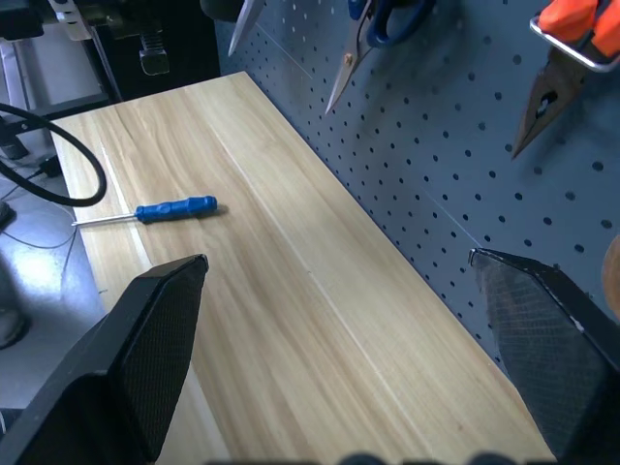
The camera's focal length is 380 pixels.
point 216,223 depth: 42.7 cm
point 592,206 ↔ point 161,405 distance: 24.5 cm
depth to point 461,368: 33.9 cm
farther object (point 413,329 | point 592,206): Point 413,329
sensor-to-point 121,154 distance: 49.4 cm
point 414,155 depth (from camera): 33.3 cm
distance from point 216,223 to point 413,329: 23.5 cm
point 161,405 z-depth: 7.3 cm
